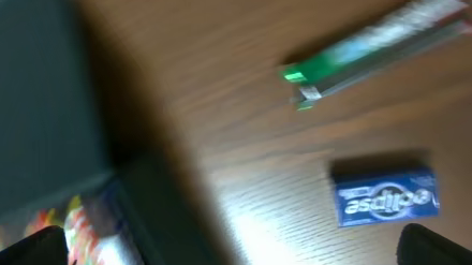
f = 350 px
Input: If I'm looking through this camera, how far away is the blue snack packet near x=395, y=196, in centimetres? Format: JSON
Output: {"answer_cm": 26.8}
